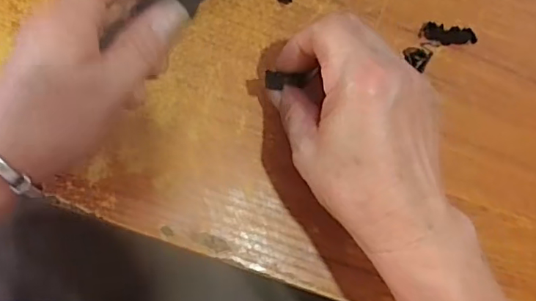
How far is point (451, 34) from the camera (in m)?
0.352
